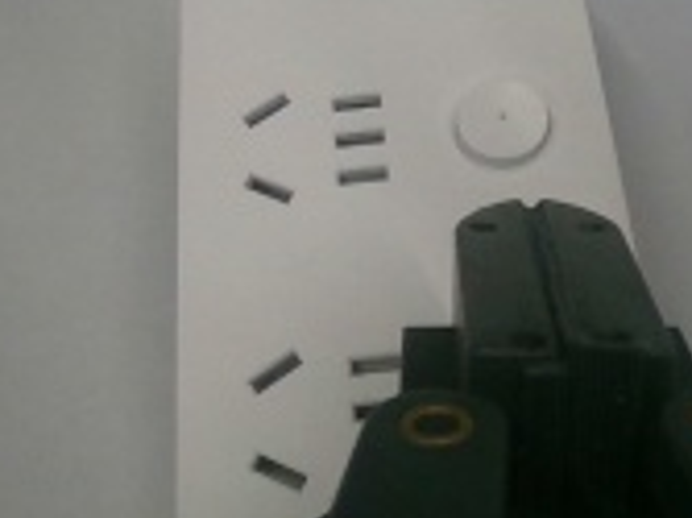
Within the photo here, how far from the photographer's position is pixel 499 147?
13.5cm

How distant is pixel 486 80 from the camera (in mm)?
141

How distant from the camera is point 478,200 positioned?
13.4 centimetres

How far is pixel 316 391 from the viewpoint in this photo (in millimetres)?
127

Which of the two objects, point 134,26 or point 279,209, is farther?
point 134,26

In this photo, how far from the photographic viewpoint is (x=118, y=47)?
189 mm

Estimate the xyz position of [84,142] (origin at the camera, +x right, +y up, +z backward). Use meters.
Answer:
(-0.051, 0.023, -0.182)

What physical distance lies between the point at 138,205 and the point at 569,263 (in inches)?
4.37

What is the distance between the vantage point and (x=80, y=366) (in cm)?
16.5

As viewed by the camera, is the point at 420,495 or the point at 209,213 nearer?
the point at 420,495

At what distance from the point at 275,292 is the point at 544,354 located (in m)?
0.066

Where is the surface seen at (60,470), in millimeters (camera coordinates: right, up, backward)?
(-48, -36, -159)

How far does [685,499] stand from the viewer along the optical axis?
0.063m

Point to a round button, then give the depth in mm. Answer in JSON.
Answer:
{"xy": [499, 118], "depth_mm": 137}

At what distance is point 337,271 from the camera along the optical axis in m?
0.133

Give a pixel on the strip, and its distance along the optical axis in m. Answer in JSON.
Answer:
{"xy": [387, 138], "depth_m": 0.140}

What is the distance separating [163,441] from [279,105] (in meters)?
0.061

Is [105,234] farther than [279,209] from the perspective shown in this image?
Yes

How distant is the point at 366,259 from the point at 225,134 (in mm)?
31
